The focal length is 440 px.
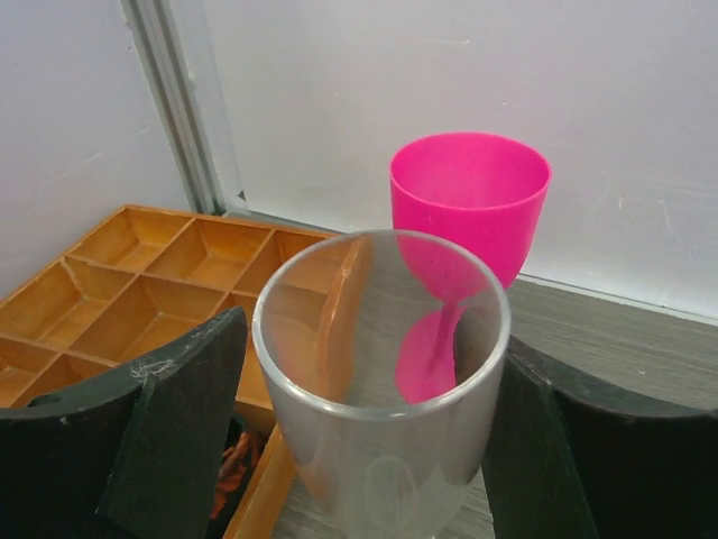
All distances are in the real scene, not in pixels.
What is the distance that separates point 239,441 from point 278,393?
5.80 inches

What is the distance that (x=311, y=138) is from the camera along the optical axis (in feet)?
1.427

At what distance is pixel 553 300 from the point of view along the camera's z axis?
0.380 metres

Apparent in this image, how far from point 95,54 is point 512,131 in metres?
0.367

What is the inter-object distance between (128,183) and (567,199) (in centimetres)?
42.1

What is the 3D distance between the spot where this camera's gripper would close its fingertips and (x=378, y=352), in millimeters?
15

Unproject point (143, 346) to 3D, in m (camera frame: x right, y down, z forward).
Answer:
(-0.176, 0.061, 0.356)

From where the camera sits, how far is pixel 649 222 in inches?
13.77

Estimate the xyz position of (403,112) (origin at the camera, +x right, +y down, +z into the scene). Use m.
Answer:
(0.038, -0.137, 0.380)

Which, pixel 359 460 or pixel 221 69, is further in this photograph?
pixel 221 69

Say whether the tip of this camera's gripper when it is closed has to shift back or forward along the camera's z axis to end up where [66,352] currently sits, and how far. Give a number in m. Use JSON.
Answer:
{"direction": "forward", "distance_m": 0.148}

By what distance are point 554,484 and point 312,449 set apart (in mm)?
47

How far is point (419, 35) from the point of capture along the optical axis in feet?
1.105

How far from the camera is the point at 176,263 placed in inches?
15.72

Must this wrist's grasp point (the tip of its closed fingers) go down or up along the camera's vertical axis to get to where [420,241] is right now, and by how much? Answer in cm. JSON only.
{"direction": "up", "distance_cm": 2.5}

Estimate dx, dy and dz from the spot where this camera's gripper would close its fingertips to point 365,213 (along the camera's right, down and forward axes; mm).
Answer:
(9, -78, 314)

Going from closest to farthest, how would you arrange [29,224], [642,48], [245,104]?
[642,48] < [29,224] < [245,104]

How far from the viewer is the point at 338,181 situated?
453mm

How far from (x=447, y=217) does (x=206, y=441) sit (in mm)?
138

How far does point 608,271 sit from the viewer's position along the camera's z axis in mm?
389

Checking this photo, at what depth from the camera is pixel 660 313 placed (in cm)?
36.2

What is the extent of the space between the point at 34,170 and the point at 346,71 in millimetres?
275

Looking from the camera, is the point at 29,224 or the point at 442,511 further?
the point at 29,224

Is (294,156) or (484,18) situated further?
(294,156)

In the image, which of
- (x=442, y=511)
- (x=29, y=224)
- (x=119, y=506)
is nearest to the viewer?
(x=119, y=506)

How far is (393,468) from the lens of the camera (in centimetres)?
8.7

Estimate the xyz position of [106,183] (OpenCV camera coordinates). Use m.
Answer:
(-0.248, -0.086, 0.426)
